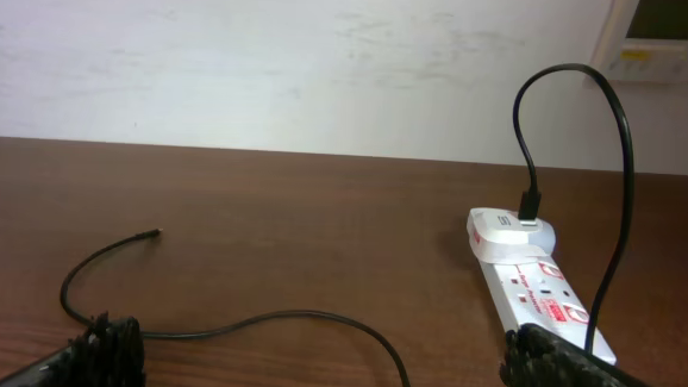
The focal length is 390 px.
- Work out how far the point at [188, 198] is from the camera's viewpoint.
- It's 0.488m away.
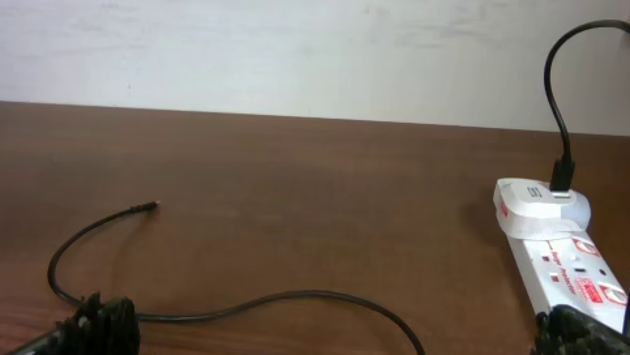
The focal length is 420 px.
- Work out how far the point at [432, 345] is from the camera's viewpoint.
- It's 0.289m away.
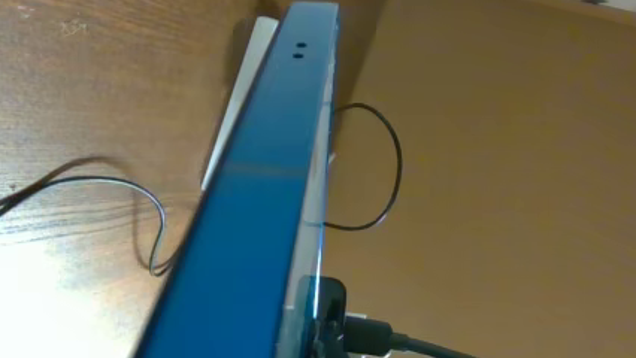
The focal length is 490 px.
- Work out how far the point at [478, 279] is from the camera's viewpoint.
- It's 0.833m away.
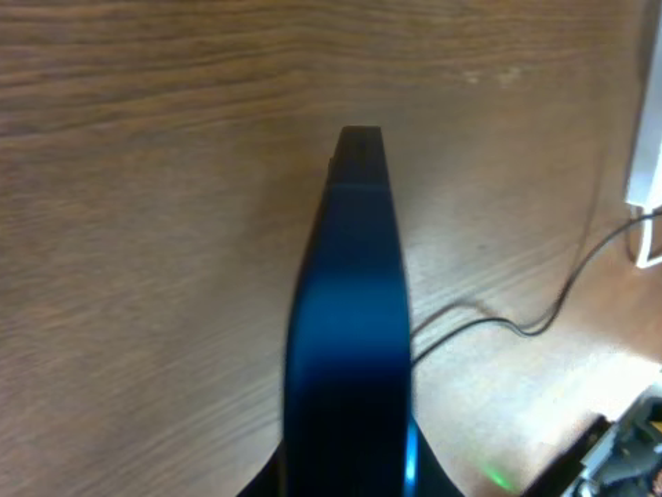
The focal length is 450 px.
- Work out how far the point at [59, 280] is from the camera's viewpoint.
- It's 0.168m away.
